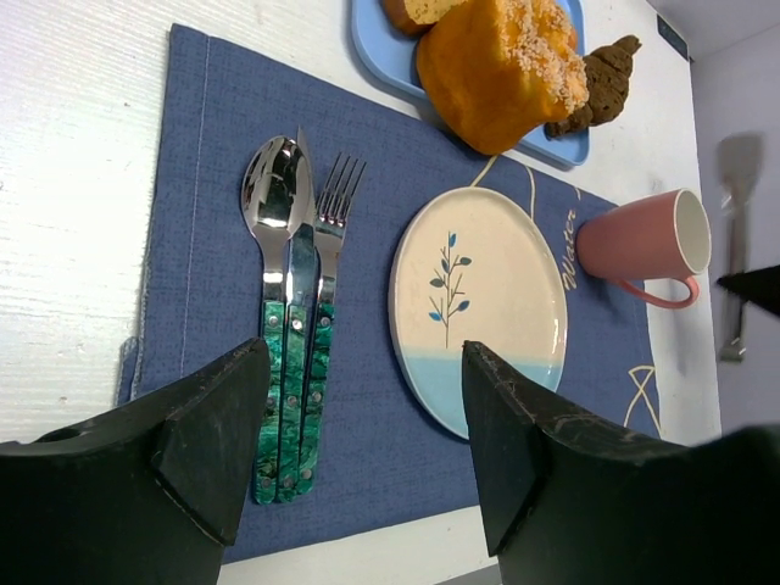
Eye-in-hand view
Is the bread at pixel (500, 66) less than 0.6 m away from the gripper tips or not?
yes
